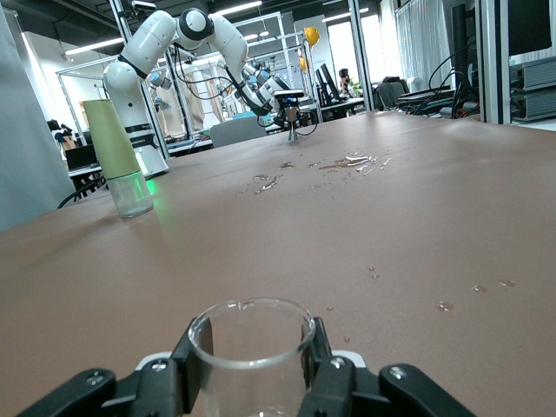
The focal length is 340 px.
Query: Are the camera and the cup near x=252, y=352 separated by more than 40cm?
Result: No.
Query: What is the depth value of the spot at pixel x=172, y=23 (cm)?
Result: 115.0cm.
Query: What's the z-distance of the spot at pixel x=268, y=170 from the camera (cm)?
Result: 83.1cm.
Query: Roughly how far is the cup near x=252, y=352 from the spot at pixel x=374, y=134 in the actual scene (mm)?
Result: 943mm.
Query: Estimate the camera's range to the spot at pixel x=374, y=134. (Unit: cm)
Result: 100.5cm.
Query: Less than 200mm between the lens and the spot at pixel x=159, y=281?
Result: No.
